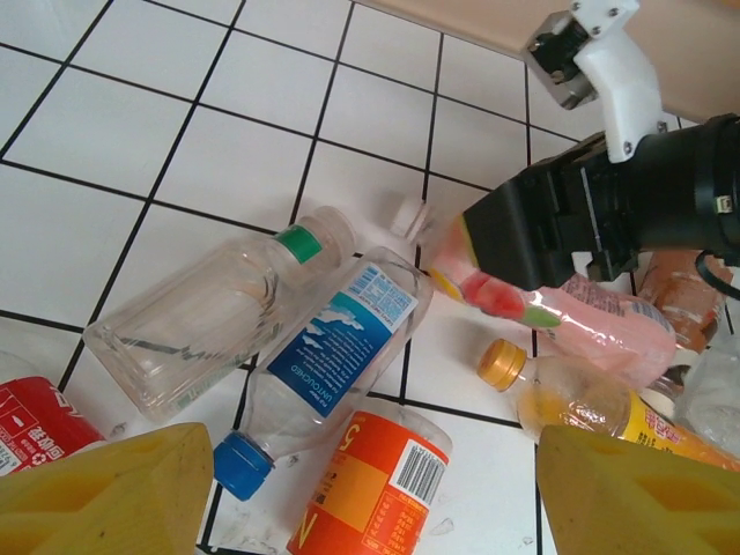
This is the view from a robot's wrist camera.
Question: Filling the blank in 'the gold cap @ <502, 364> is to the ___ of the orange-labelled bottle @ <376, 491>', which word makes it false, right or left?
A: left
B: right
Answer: A

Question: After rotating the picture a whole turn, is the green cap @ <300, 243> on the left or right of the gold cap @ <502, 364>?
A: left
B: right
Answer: A

